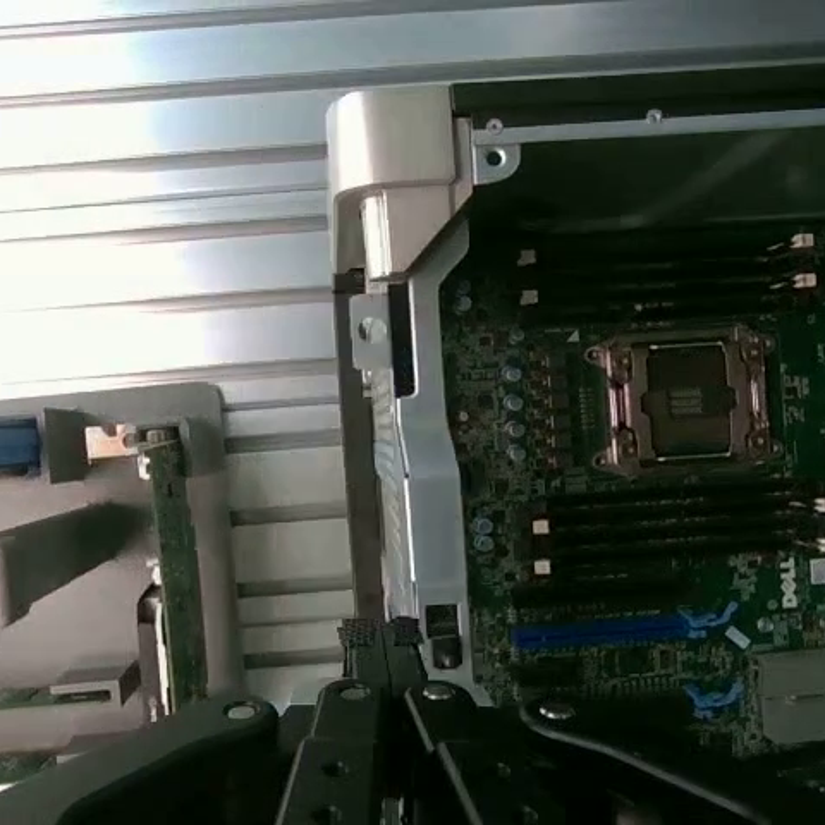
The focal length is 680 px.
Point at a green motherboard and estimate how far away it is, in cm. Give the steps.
Pixel: (672, 403)
Edge pixels: (668, 234), (668, 712)
Size in the image = 712 − 234 = 478 px
Physical size ≈ 25.3 cm
Depth = focal length × physical size / size in the image = 680 × 25.3 / 478 = 36.0 cm
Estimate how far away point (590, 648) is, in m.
0.356
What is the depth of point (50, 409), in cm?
33.5
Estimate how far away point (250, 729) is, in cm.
9.4
